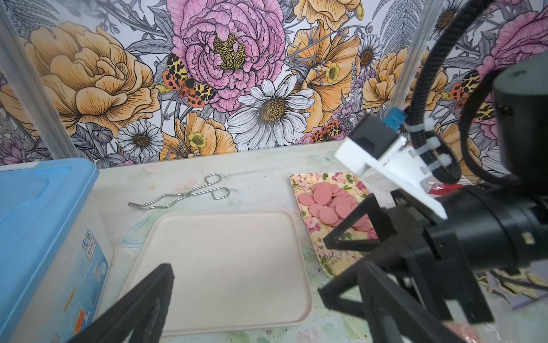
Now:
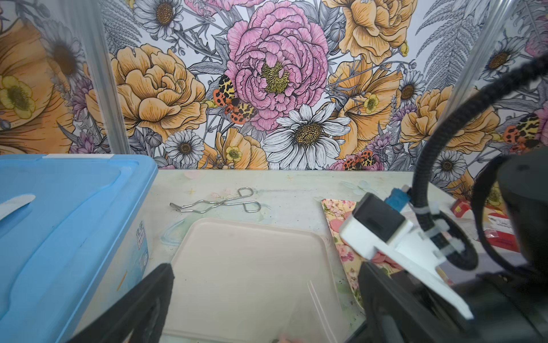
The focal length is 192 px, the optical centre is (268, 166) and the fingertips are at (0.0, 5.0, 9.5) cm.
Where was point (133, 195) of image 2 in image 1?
[65, 205]
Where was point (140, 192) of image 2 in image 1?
[75, 199]
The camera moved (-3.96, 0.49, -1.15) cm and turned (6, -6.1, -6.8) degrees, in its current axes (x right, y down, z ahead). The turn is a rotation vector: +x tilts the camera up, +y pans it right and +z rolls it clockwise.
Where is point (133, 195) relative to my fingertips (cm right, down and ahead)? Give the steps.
Match in image 1: (65, 205)
Lens distortion: small
With the camera's turn undone = (65, 205) rotated by (-6, 6.1, 6.8) degrees = (97, 200)
Disparity in x = 97 - 133 = -36 px
Pixels from centre = 97 - 268 = -171 px
Depth = (focal length * move right - pixels from centre * move ahead) / disparity = (192 * (-3.96) - (-171) * (-1.15)) / (-36) = (-760.32 - 196.65) / (-36) = -956.97 / (-36) = 26.6 cm
Right of the camera ~ -18.6 cm
Down from the camera ~ 3.8 cm
From the fingertips = (right, down, depth) - fingertips = (-18.6, 3.8, 26.6) - (0.0, 5.0, 9.5) = (-18.6, -1.2, 17.1) cm
Between the fingers? no
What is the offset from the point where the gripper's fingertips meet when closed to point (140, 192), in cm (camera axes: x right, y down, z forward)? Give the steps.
Match in image 1: (75, 199)
Lens distortion: small
With the camera's turn undone = (75, 199) rotated by (-6, 6.1, 6.8) degrees = (106, 196)
Disparity in x = 106 - 140 = -34 px
Pixels from centre = 106 - 268 = -162 px
Depth = (focal length * move right - pixels from centre * move ahead) / disparity = (192 * (-3.96) - (-162) * (-1.15)) / (-34) = (-760.32 - 186.3) / (-34) = -946.62 / (-34) = 27.8 cm
Right of the camera ~ -18.4 cm
Down from the camera ~ 3.6 cm
From the fingertips = (right, down, depth) - fingertips = (-18.4, 3.6, 27.8) - (0.0, 5.0, 9.5) = (-18.4, -1.4, 18.3) cm
Between the fingers? no
